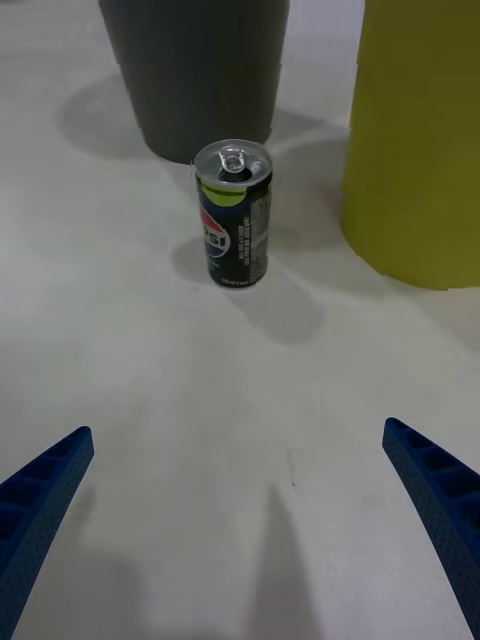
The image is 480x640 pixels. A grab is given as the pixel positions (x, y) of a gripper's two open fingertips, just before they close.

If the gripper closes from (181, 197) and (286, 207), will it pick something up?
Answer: Yes

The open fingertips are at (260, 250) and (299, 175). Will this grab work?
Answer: No

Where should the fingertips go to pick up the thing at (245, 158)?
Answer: [[184, 198], [284, 198]]

